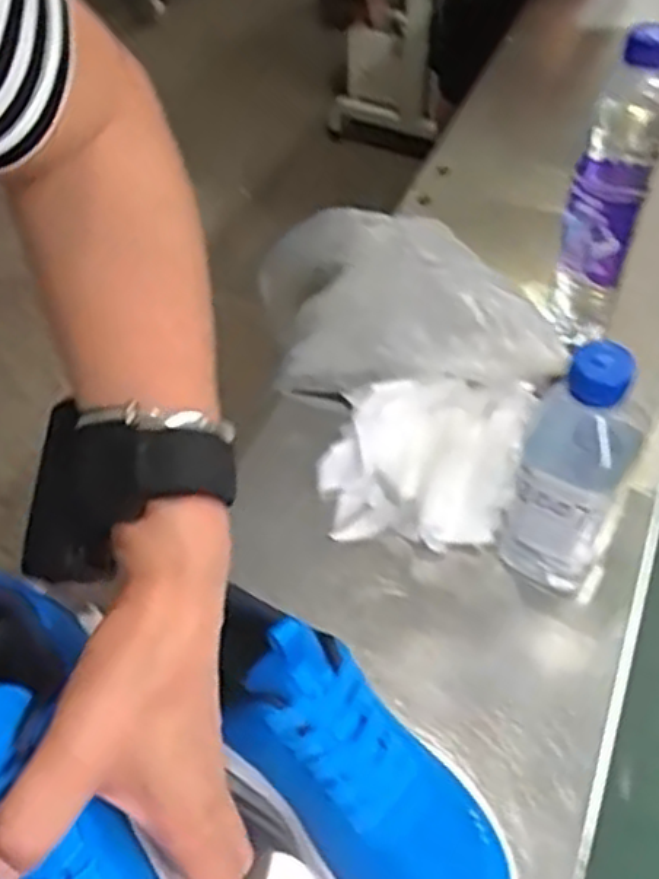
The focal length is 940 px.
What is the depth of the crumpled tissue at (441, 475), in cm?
61.2
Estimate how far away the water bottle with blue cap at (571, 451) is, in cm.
52.0
